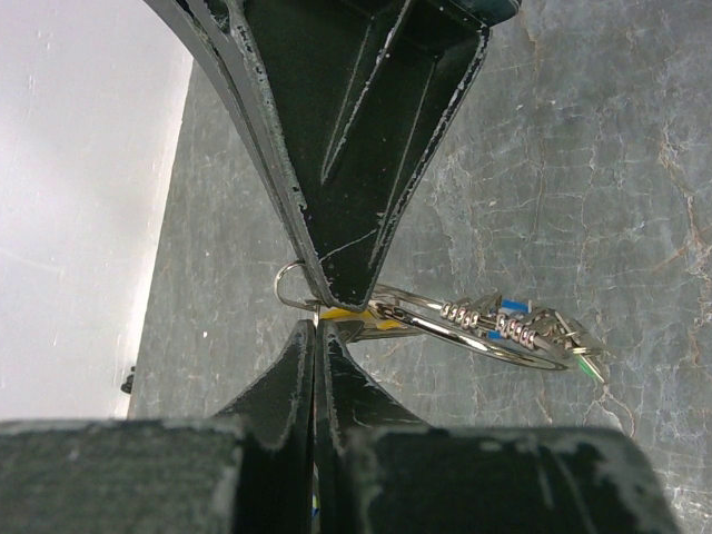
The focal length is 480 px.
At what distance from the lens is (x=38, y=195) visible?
56.2 centimetres

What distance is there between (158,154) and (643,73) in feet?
1.919

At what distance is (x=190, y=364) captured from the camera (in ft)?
1.882

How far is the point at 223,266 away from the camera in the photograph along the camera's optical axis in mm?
559

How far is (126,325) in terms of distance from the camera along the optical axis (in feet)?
2.183

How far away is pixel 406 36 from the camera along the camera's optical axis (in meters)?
0.126

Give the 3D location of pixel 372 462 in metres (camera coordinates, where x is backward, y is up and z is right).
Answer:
(-0.032, -0.013, 0.001)

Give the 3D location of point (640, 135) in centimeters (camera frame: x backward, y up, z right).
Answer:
(-31.2, 8.3, 17.7)

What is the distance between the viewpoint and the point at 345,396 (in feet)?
0.281

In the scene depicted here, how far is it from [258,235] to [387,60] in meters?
0.416

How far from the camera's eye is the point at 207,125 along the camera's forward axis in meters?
0.620

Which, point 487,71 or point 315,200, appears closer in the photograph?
point 315,200

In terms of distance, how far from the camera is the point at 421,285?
1.288 ft

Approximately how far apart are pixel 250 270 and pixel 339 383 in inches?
17.68

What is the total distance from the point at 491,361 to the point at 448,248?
91 mm

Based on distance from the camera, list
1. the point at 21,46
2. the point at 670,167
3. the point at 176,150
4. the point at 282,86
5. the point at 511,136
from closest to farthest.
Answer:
the point at 282,86, the point at 670,167, the point at 511,136, the point at 21,46, the point at 176,150

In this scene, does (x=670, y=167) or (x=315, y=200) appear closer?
(x=315, y=200)
